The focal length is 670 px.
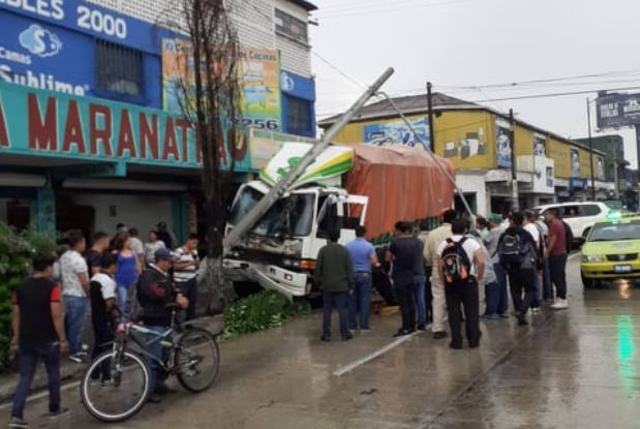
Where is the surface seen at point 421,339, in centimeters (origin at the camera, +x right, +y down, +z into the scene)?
(142, 176, 948)

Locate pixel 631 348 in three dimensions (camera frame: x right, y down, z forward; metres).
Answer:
(3.75, 1.62, 8.13)

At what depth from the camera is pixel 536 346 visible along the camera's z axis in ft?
28.1

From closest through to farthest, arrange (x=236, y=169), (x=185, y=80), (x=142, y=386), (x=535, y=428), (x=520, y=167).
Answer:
1. (x=535, y=428)
2. (x=142, y=386)
3. (x=185, y=80)
4. (x=236, y=169)
5. (x=520, y=167)

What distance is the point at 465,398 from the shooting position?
20.9 feet

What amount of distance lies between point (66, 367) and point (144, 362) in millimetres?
2470

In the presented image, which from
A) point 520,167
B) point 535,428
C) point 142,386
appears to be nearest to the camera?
point 535,428

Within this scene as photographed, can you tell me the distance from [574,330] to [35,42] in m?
11.5

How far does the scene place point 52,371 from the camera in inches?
246

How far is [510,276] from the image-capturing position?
10.7 metres

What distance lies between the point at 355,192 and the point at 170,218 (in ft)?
22.0

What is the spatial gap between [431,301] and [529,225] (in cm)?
212

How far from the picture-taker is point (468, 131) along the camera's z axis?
37.7 meters

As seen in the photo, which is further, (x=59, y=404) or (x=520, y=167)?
(x=520, y=167)

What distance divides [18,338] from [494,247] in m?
7.92

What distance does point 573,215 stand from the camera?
26812 millimetres

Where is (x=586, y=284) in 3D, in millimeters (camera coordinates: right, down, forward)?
(5700, 1502, 14414)

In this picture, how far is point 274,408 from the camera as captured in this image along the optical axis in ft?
20.8

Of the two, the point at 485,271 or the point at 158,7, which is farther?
the point at 158,7

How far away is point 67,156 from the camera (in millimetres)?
11977

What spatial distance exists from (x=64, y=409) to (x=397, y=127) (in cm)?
3345

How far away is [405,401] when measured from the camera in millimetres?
6371
